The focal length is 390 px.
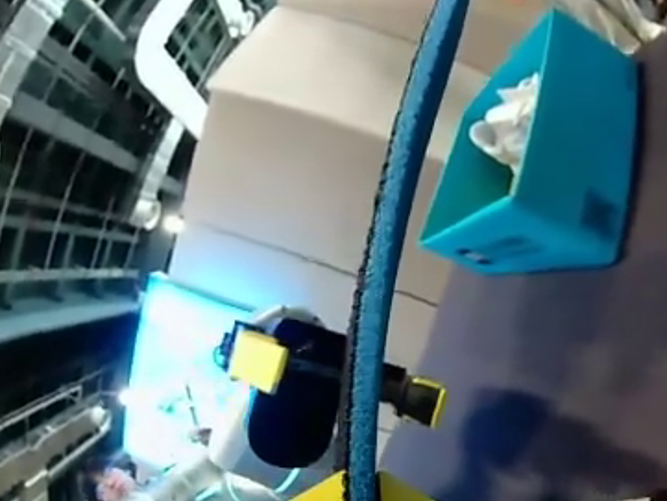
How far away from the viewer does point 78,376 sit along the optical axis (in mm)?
5062

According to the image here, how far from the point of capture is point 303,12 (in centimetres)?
191.8

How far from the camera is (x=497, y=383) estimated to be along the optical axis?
486mm

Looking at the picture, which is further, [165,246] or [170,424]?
[165,246]

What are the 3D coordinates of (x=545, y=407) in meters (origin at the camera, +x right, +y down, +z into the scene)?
(0.235, 0.165, 0.356)

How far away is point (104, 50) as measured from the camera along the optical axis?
12.924 ft

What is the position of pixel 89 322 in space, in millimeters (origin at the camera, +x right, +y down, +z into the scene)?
(-3720, 888, 5006)

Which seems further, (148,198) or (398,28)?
(148,198)

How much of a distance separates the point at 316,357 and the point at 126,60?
217.37 inches

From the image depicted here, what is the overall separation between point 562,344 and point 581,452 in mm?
135

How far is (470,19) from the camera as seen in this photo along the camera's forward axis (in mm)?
1710

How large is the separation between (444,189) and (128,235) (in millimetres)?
6284

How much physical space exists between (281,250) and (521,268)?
154.8cm

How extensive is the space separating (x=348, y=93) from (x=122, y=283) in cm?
561.2

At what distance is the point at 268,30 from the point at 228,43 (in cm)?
465.4

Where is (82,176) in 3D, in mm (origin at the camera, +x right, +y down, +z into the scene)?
(-3549, -1233, 4665)

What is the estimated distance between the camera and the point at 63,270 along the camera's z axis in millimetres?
4657

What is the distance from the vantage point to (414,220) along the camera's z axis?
5.969 feet

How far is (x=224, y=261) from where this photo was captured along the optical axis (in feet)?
6.550

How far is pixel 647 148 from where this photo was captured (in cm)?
32.2

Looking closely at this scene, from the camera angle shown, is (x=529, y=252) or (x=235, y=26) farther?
(x=235, y=26)

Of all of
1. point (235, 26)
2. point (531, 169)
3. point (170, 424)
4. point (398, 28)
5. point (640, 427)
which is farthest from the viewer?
point (235, 26)

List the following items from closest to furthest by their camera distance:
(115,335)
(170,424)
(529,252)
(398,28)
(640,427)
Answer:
(640,427), (529,252), (170,424), (398,28), (115,335)
